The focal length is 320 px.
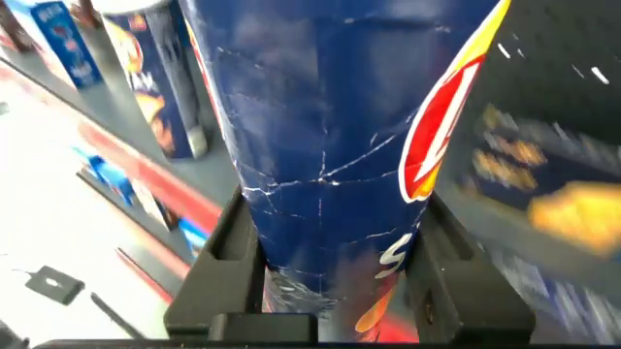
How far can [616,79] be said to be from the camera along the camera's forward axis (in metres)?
0.336

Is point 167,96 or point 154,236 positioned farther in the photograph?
point 154,236

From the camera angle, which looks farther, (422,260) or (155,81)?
(155,81)

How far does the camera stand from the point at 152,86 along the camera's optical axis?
33.3 cm

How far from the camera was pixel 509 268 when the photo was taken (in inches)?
8.71

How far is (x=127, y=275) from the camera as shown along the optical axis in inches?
48.48

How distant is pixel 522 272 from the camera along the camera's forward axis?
0.215 m

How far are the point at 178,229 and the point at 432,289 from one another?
0.836m

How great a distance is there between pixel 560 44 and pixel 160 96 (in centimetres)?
44.8

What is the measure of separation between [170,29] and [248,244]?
30.6cm

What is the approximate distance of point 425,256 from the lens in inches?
3.30

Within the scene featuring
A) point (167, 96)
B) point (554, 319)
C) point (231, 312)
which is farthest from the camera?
point (167, 96)

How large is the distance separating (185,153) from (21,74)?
0.454 m

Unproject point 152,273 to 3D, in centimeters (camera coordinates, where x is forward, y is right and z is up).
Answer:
(112.0, -55.6, -35.6)

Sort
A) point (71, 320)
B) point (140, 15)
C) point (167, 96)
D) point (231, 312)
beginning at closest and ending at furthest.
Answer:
point (231, 312) < point (140, 15) < point (167, 96) < point (71, 320)

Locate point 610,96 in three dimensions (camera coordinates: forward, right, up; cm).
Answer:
(33.9, 32.7, 8.4)

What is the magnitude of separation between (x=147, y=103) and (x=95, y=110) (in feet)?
0.759

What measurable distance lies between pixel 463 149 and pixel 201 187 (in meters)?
0.349

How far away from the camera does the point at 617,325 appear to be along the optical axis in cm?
19.4

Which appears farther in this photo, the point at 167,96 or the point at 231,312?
the point at 167,96

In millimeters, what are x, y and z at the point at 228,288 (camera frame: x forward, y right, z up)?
(73, -19, -26)

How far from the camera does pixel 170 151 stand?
0.408 metres

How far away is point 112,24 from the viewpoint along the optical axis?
0.935 feet
